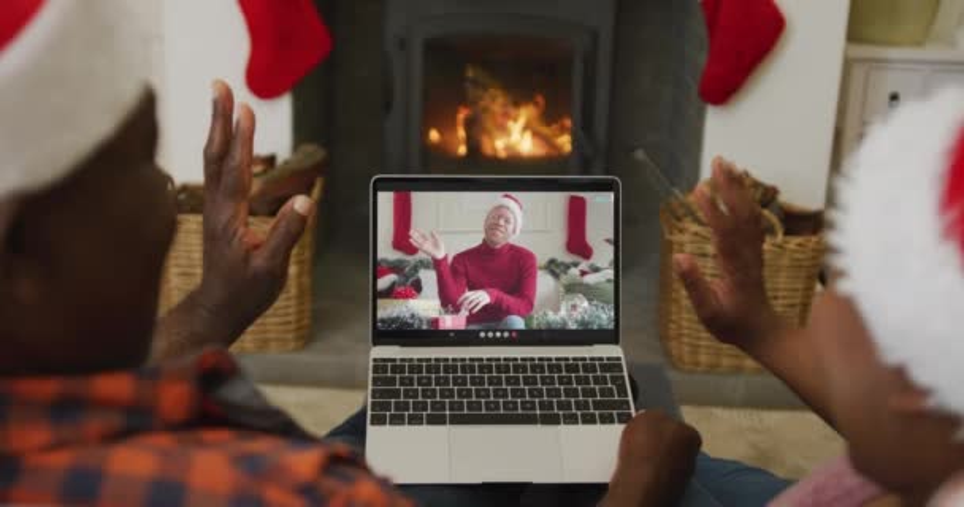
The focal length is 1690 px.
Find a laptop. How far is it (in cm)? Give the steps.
Position in the image: (495, 328)
Edges: (492, 179), (498, 480)
Apparent size = sqrt((498 - 492)^2 + (480 - 179)^2) = 301 px
Physical size: about 35.0 cm
Distance from the camera = focal length * physical size / apparent size = 1690 * 35.0 / 301 = 196.5 cm
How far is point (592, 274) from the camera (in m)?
1.981
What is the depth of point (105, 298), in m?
1.246
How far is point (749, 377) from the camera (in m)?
2.684
